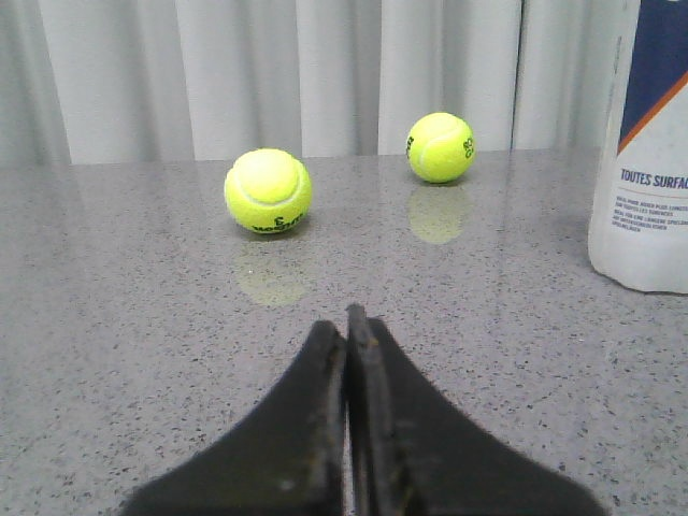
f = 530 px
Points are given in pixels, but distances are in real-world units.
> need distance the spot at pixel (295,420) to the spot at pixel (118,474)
17.6 centimetres
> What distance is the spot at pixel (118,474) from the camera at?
21.4 centimetres
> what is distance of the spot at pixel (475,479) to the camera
6.1 centimetres
